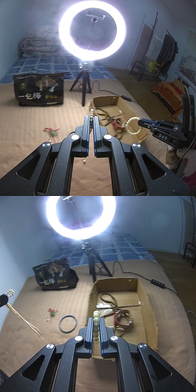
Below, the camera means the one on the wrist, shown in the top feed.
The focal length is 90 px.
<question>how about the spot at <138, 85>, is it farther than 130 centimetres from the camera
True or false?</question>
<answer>True.</answer>
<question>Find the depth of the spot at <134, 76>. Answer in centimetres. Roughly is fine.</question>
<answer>199 centimetres.</answer>
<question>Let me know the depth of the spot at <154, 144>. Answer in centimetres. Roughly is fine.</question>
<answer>36 centimetres.</answer>
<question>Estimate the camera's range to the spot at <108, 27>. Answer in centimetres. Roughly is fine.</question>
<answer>29 centimetres.</answer>
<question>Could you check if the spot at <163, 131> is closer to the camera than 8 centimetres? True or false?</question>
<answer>False.</answer>
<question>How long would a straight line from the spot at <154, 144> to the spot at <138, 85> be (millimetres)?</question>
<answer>1486 millimetres.</answer>
